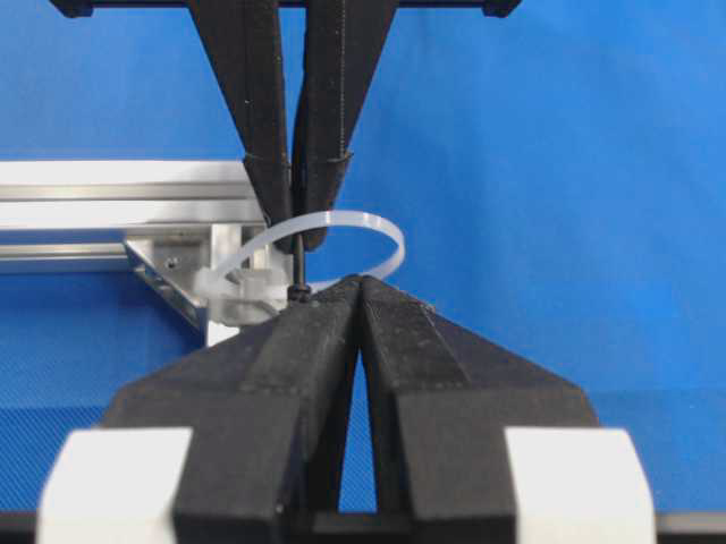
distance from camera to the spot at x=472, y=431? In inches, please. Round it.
Approximately 3 in
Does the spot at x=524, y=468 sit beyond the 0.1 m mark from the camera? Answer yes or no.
No
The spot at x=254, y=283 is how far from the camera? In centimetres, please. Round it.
Approximately 23 cm
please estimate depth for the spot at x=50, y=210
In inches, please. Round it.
Approximately 10 in
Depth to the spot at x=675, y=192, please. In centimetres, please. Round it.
Approximately 32 cm
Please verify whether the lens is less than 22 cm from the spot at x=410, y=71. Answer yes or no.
No
